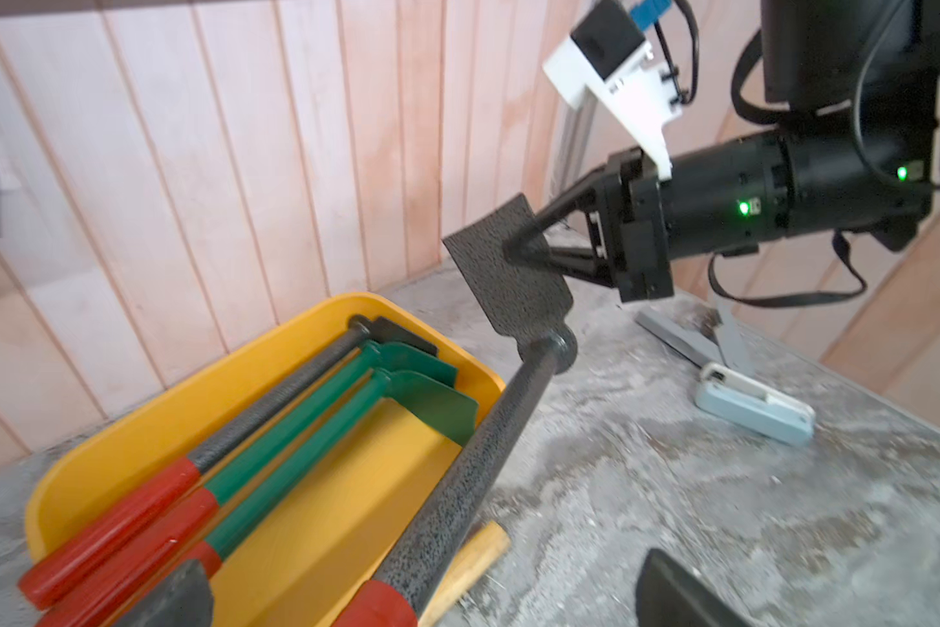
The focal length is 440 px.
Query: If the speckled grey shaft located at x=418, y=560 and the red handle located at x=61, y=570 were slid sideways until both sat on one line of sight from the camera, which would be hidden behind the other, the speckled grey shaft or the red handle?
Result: the red handle
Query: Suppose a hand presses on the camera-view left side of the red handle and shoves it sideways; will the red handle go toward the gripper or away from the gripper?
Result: toward the gripper
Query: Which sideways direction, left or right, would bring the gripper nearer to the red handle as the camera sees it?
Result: left
